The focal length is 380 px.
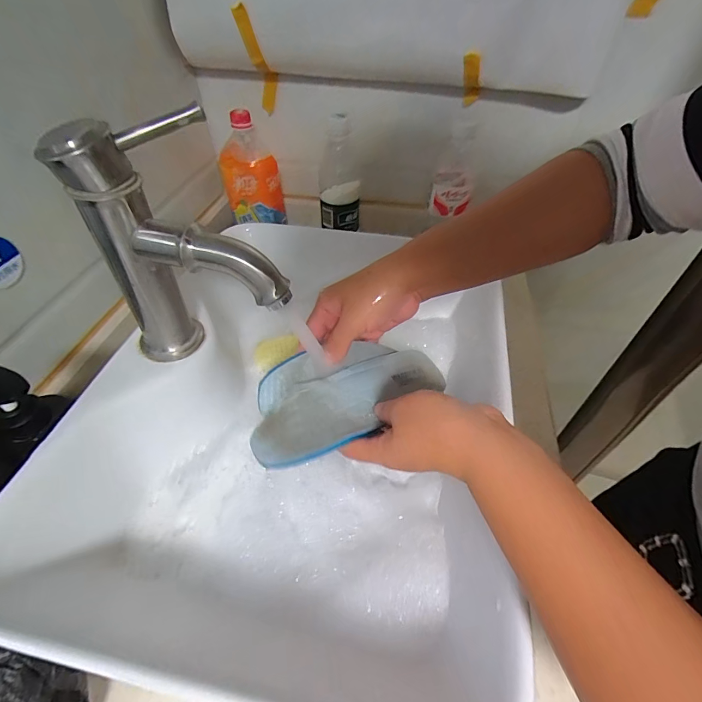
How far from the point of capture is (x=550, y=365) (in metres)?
0.932

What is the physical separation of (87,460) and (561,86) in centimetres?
71.8

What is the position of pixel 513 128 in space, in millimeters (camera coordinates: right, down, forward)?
(278, -381, 654)

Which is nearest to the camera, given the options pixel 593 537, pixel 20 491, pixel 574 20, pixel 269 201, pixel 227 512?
pixel 593 537

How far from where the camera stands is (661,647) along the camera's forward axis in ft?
0.513

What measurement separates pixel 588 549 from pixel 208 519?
0.987 ft

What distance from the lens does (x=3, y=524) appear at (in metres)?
0.263

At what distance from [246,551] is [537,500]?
0.790 ft

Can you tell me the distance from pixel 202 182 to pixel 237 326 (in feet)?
1.184

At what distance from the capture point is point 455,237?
11.98 inches

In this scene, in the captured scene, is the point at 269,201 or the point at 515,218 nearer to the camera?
the point at 515,218

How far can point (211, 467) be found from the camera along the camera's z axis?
1.262 feet

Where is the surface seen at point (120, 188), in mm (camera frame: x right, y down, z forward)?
(-150, -105, 247)

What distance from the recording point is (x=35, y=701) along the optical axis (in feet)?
0.790

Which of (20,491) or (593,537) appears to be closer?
(593,537)

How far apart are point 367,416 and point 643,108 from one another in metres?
0.598

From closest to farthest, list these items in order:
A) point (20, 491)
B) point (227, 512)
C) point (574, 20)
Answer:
point (20, 491) < point (227, 512) < point (574, 20)

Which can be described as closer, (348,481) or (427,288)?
(427,288)

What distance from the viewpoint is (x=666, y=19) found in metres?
0.459

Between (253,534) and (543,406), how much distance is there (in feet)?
2.807

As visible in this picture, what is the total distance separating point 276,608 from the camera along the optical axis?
29.2 centimetres

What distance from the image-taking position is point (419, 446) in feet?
0.812

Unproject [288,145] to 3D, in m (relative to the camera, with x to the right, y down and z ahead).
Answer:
(-0.110, -0.357, 0.664)
